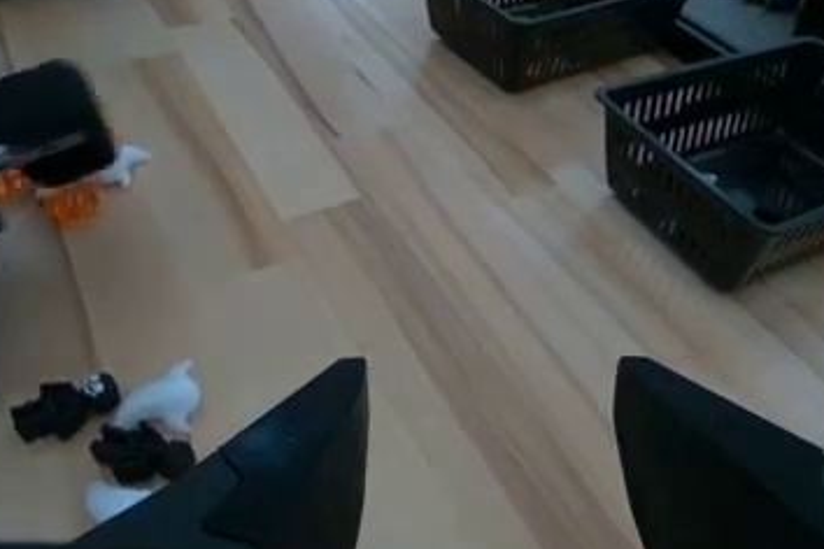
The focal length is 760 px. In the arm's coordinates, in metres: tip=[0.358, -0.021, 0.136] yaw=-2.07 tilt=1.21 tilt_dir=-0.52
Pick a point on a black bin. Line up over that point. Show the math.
Black bin: pixel (771, 145)
Going straight down, the gripper lands: below the picture
Offset right in the picture ≈ 0.195 m
Offset up in the picture ≈ 0.292 m
Picture right, in the arm's axes = (cos(yaw), sin(yaw)) = (cos(-2.07), sin(-2.07)) = (-0.479, -0.878)
Picture up, in the arm's axes = (-sin(yaw), cos(yaw)) = (0.878, -0.479)
Move = offset right × picture right + offset up × picture up = 0.195 × (-0.479, -0.878) + 0.292 × (0.878, -0.479) = (0.163, -0.311) m
New position = tip + move = (0.358, -0.021) + (0.163, -0.311) = (0.521, -0.332) m
Distance to move = √(0.163² + (-0.311)²) = 0.351 m
Lined up already (within 0.02 m)? 0.351 ≥ 0.02, so no
